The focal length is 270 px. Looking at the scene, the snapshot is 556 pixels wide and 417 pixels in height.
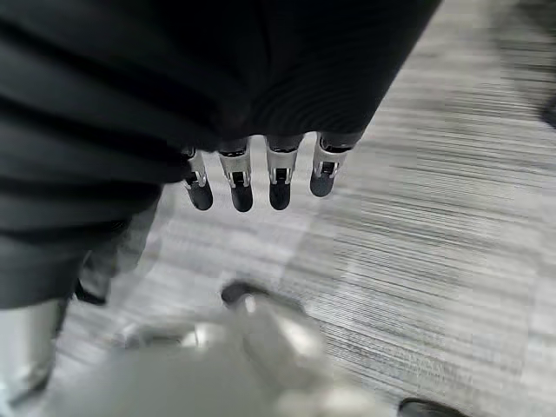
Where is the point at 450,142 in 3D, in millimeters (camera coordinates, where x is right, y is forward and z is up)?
(379, 563, 163)

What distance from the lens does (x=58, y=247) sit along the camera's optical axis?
0.10m

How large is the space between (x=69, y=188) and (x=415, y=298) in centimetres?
56.4

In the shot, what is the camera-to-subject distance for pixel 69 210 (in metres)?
0.09

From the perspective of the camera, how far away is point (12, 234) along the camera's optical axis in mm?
94

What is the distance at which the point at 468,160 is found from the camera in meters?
0.54

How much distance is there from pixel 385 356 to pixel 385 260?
174 mm

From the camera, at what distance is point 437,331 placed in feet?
1.60

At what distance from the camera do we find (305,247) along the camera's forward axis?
1.905 ft

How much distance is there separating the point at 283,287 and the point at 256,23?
1.817 ft

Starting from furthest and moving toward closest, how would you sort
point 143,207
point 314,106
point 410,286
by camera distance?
point 410,286 > point 143,207 > point 314,106

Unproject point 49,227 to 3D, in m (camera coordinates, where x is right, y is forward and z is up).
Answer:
(-0.070, 0.090, -0.002)

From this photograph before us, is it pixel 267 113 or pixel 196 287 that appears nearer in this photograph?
pixel 267 113

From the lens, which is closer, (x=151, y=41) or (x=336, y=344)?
(x=151, y=41)

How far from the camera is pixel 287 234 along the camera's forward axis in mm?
598

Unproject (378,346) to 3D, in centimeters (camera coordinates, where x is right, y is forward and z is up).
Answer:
(20.8, 50.6, -22.8)

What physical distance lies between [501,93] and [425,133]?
0.17 meters

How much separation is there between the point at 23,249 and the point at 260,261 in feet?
1.68

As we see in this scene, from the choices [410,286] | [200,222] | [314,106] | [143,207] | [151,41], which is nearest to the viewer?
[151,41]

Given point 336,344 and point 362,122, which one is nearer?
point 362,122

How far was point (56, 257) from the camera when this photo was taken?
0.11m

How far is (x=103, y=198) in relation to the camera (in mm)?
82

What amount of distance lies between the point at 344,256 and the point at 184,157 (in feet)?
1.74
